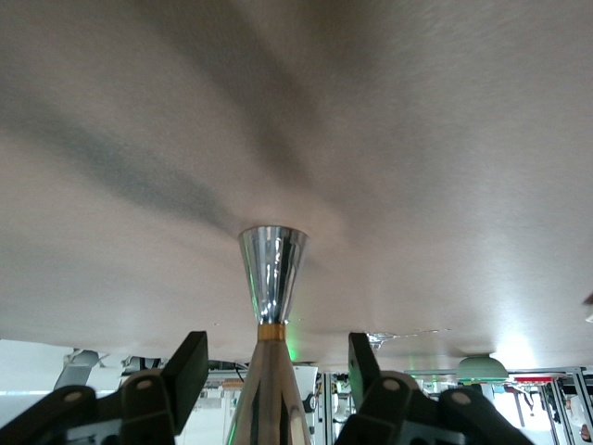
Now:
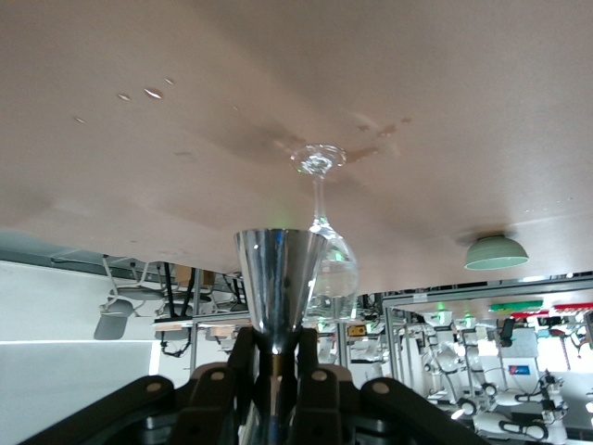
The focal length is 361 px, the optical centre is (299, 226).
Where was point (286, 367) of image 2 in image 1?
moved
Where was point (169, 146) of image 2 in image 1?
hidden
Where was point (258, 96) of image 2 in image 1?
[355, 322]
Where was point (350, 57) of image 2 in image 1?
[428, 316]
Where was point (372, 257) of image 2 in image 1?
hidden
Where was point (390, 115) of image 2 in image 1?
[438, 327]
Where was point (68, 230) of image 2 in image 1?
[130, 350]
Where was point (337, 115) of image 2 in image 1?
[402, 327]
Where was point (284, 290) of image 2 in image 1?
moved
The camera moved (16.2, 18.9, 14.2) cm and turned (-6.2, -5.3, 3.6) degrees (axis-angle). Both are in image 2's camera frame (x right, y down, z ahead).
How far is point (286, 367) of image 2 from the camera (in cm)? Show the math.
Match in image 1: it moved, so can't triangulate
Depth by eye ≈ 13.9 cm
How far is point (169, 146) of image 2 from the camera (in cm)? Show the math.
Match in image 1: hidden, so can't triangulate
Depth by eye ≈ 40.6 cm
